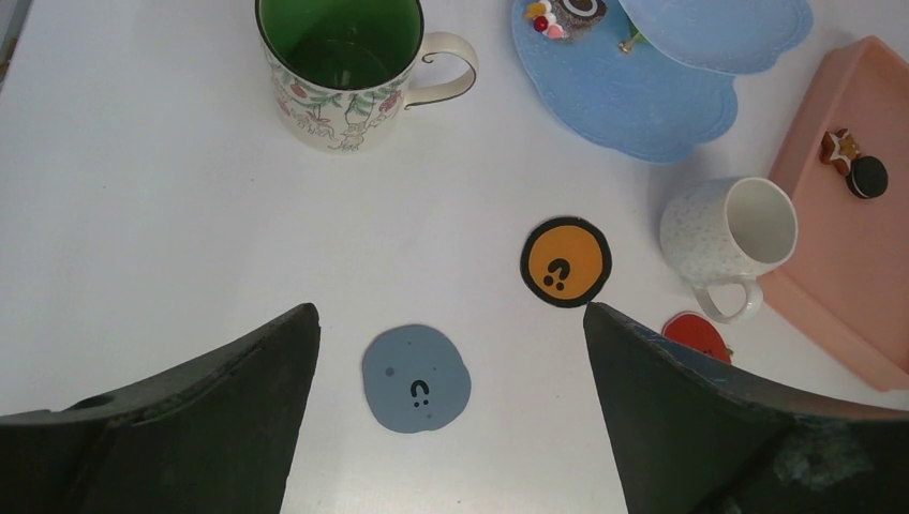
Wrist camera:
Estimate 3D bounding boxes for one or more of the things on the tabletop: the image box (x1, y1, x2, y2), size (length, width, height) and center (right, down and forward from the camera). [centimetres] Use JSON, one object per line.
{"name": "white mug", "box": [659, 178, 799, 323], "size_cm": [11.4, 9.0, 8.5], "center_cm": [24.1, -1.1, 41.1]}

